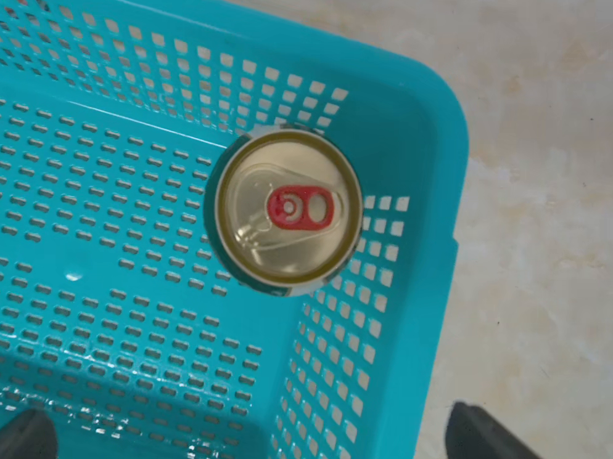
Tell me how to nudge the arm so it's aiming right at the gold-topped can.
right: 1.2 centimetres and up: 0.8 centimetres
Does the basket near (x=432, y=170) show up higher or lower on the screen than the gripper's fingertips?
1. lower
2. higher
2. higher
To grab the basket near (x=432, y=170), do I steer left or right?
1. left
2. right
2. right
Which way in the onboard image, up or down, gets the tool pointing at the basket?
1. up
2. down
1. up
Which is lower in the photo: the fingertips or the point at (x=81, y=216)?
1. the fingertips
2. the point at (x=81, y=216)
1. the fingertips
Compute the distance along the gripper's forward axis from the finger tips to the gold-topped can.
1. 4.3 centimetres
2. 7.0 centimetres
2. 7.0 centimetres
